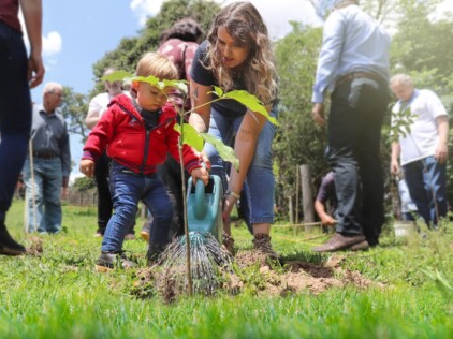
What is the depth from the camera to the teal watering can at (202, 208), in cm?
243.9
